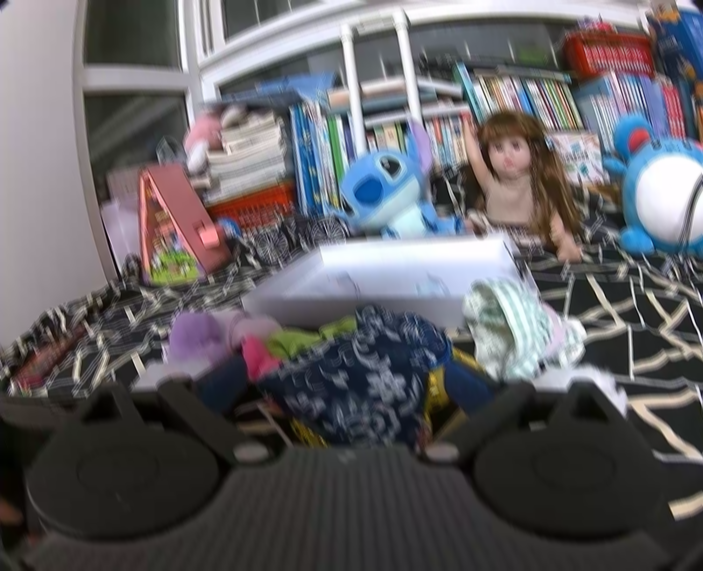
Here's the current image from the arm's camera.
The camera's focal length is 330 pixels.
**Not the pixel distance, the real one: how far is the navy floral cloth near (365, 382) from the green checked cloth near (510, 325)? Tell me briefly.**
Roughly 8.7 centimeters.

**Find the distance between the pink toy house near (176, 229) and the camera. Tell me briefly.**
56.8 centimeters.

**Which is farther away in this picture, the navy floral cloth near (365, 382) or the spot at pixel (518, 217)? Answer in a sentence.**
That would be the spot at pixel (518, 217).

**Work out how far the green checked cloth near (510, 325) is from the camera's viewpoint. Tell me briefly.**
Somewhere near 16.4 centimeters.

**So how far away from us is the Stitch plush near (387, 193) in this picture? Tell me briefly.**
Somewhere near 48.2 centimeters.

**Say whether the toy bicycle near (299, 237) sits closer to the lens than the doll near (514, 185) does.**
No.

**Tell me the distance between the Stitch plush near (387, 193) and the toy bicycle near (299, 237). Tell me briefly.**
Looks like 21.7 centimeters.

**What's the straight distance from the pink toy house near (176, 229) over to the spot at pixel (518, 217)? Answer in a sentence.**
The distance is about 60.5 centimeters.

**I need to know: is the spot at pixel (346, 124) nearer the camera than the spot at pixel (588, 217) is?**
No.

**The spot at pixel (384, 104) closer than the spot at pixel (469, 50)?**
Yes.

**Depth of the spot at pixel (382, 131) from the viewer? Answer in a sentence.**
It's 58.8 centimeters away.

